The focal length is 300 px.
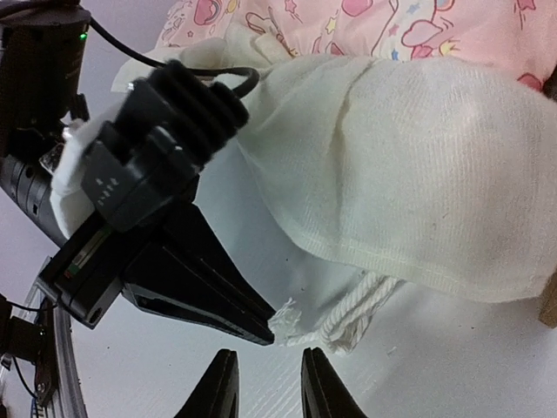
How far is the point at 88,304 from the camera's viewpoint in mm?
100

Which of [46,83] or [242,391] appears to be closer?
[46,83]

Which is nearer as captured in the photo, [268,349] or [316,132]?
[316,132]

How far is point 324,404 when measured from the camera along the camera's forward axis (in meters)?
0.06

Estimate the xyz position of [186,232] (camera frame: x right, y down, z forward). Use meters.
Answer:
(-0.039, 0.010, 0.134)

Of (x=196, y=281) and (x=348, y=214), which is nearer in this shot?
(x=348, y=214)

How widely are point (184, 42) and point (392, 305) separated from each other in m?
0.30

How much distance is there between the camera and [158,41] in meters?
0.31

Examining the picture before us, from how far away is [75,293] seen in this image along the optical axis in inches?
3.93

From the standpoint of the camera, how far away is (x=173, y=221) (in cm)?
13.3

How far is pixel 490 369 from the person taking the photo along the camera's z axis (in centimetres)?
10.2

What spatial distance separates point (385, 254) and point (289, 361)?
4.05 inches

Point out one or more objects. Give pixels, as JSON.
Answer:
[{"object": "cord", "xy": [348, 318]}]

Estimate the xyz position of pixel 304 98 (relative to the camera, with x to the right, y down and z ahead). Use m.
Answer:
(0.012, -0.042, 0.107)

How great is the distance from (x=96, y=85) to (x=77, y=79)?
0.40m

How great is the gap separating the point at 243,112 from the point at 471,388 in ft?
0.50

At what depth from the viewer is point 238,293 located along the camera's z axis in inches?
5.42

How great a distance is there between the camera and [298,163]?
112 millimetres
